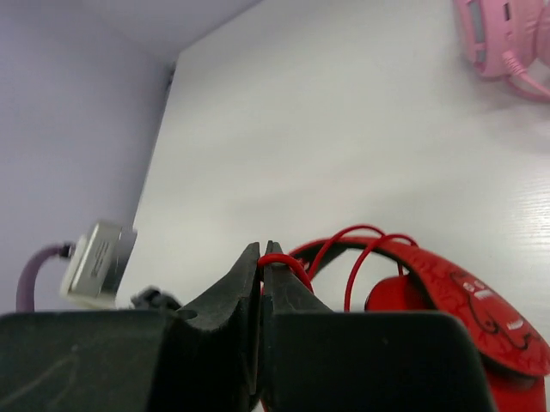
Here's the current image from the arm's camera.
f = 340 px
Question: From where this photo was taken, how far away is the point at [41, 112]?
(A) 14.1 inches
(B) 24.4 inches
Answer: B

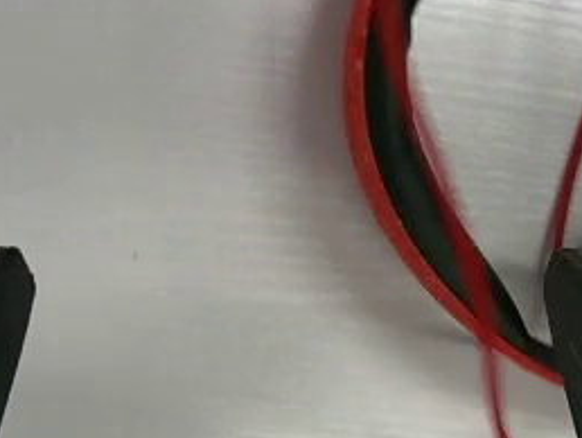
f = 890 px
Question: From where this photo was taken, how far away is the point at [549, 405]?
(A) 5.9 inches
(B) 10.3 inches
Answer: B

